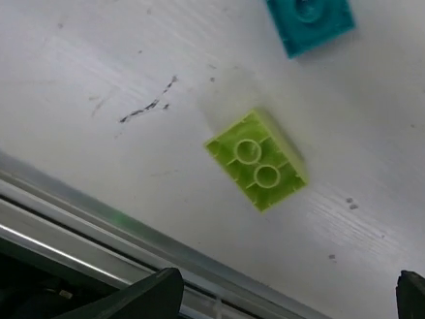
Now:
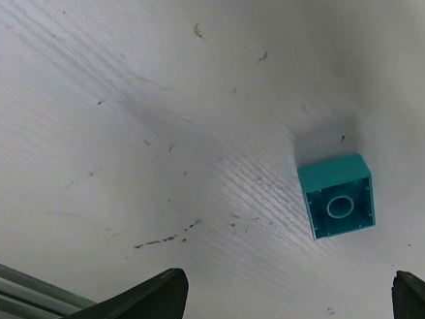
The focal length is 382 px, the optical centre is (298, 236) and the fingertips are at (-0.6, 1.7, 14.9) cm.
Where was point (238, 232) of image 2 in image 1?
[220, 89]
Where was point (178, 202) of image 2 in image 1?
[150, 53]
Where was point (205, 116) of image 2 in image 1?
out of view
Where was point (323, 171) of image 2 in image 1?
out of view
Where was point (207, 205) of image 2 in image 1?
[178, 52]
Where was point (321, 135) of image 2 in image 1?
out of view
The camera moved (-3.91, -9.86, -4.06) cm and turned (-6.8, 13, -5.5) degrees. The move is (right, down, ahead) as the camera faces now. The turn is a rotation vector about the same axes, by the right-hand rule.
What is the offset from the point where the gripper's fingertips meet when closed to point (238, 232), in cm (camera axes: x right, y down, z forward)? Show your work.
Same point in image 1: (220, 89)
Lens distortion: small
Without the rotation = (220, 89) rotated by (6.8, -13, 5.5) degrees = (135, 8)
Disparity in y = 8 - 232 = -224 px
Pixels from centre = 8 - 236 = -228 px
Depth = (focal length * move down - pixels from centre * move ahead) / disparity = (382 * (-9.86) - (-228) * (-4.06)) / (-224) = (-3766.52 - 925.68) / (-224) = -4692.2 / (-224) = 20.9 cm
Right of the camera = (x - centre x) * depth / focal length = (238 - 298) * 20.9 / 382 = -3.3 cm
Down from the camera = (y - centre y) * depth / focal length = (232 - 236) * 20.9 / 382 = -0.2 cm
Offset = (right, down, depth) - fingertips = (-3.3, -0.2, 20.9) - (-0.6, 1.7, 14.9) = (-2.7, -1.9, 6.0) cm
Would the fingertips close on that exact spot? no
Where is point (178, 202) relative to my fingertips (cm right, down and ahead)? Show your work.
Same point in image 1: (150, 53)
Lens distortion: small
Without the rotation = (150, 53) rotated by (6.8, -13, 5.5) degrees = (48, -56)
Disparity in y = -56 - 202 = -258 px
Pixels from centre = -56 - 236 = -292 px
Depth = (focal length * move down - pixels from centre * move ahead) / disparity = (382 * (-9.86) - (-292) * (-4.06)) / (-258) = (-3766.52 - 1185.52) / (-258) = -4952.04 / (-258) = 19.2 cm
Right of the camera = (x - centre x) * depth / focal length = (178 - 298) * 19.2 / 382 = -6.0 cm
Down from the camera = (y - centre y) * depth / focal length = (202 - 236) * 19.2 / 382 = -1.7 cm
Offset = (right, down, depth) - fingertips = (-6.0, -1.7, 19.2) - (-0.6, 1.7, 14.9) = (-5.4, -3.4, 4.3) cm
Would the fingertips close on that exact spot? no
